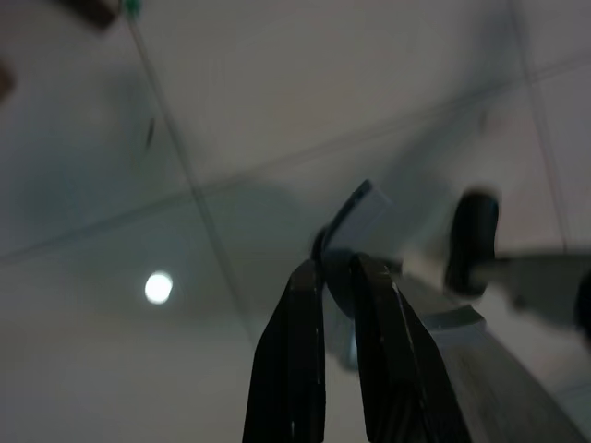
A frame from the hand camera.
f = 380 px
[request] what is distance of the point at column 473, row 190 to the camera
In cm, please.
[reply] about 65.0 cm
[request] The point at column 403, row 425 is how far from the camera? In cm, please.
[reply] about 6.4 cm
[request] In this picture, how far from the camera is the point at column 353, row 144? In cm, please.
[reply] about 61.2 cm
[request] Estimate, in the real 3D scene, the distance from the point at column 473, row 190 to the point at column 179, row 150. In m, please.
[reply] about 0.498 m
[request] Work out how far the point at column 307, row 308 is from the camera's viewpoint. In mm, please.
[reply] about 81 mm
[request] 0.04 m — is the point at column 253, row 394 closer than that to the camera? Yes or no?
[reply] no
